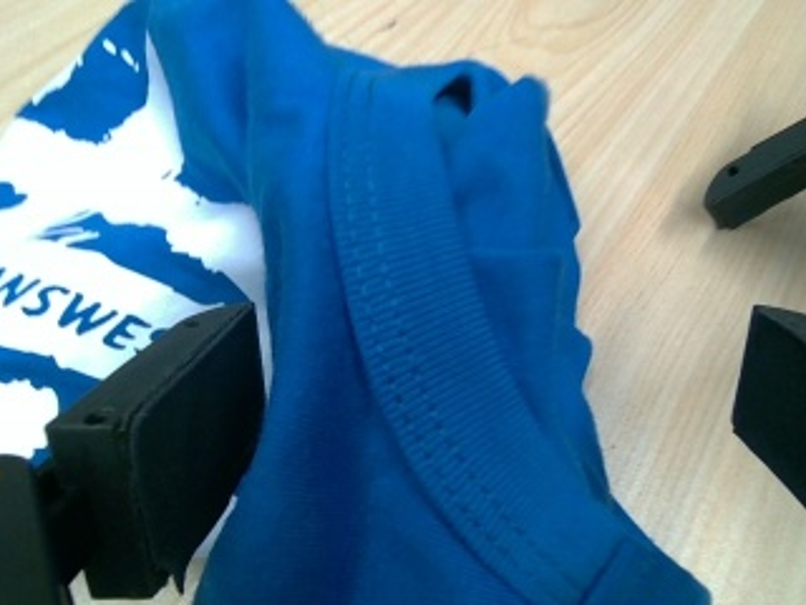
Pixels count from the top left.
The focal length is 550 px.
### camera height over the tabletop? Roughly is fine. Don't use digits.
Fourteen centimetres

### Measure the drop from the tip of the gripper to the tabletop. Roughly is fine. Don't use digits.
Three centimetres

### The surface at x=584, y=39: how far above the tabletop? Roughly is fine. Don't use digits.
Zero centimetres

